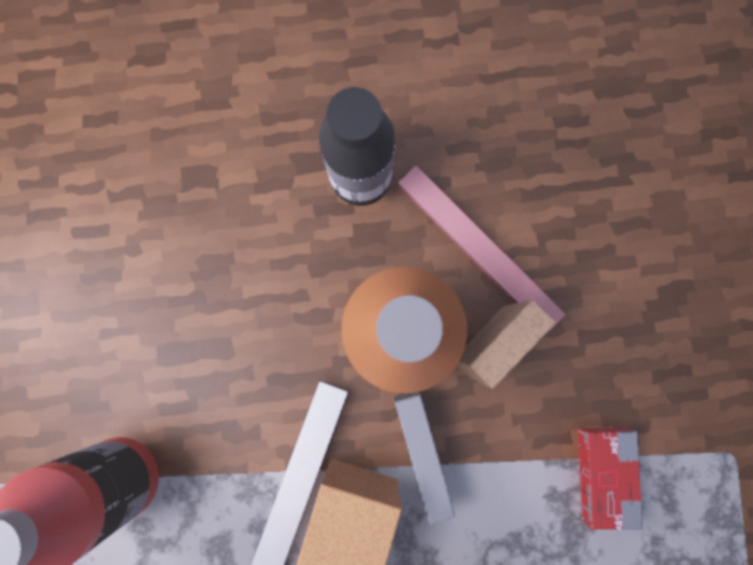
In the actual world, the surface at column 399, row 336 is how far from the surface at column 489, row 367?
9.3 cm
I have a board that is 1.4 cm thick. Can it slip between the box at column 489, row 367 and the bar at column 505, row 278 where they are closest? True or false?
false
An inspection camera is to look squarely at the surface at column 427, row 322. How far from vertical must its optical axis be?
0°
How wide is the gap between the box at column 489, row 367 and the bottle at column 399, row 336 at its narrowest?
1.1 cm
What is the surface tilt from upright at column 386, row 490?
0°
